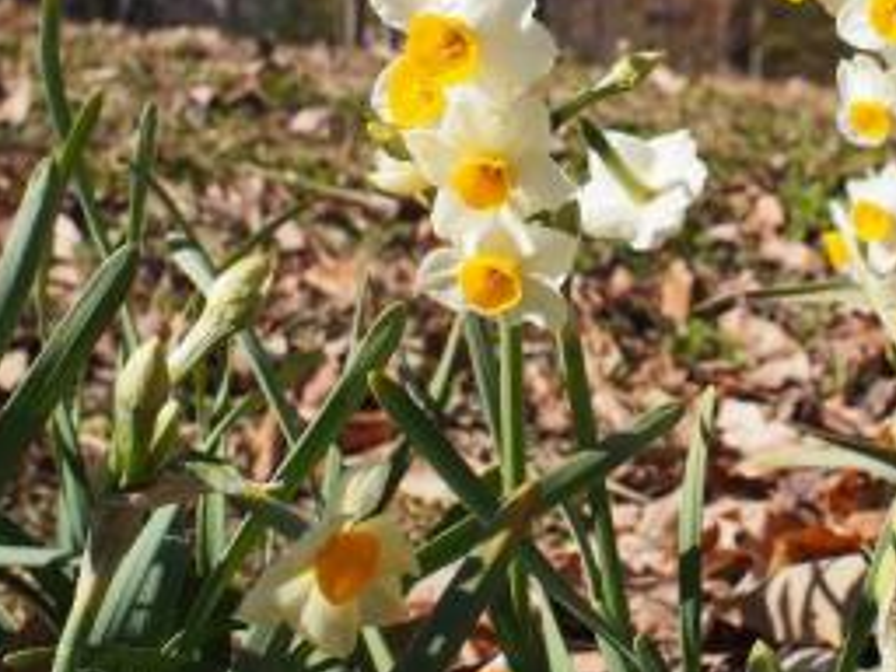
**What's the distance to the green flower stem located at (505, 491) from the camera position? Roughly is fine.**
60 centimeters

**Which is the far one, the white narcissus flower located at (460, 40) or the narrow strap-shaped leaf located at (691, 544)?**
the narrow strap-shaped leaf

